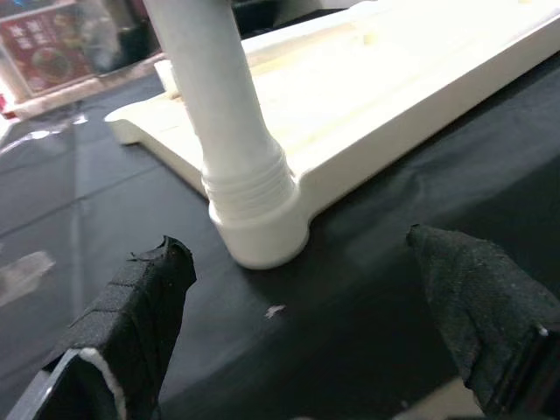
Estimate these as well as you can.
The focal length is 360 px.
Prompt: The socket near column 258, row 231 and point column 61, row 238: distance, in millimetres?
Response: I'd say 209 mm.

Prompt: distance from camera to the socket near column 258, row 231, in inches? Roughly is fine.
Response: The socket near column 258, row 231 sits about 7 in away.

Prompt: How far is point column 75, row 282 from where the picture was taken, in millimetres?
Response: Around 241 mm.

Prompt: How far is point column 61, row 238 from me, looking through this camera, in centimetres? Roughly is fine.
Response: The camera is 30 cm from point column 61, row 238.

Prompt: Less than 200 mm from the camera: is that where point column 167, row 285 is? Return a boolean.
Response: true

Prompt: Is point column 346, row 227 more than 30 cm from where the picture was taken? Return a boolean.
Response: false

